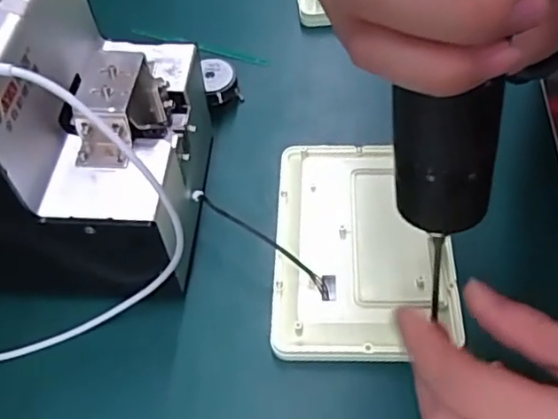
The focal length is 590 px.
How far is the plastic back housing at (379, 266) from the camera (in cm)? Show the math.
Edge pixels: (367, 145), (367, 362)
True size ~ 12.4 cm
Size in the image = 362 - 145 = 217 px
Distance from the camera = focal length * true size / size in the image = 590 * 12.4 / 217 = 33.7 cm
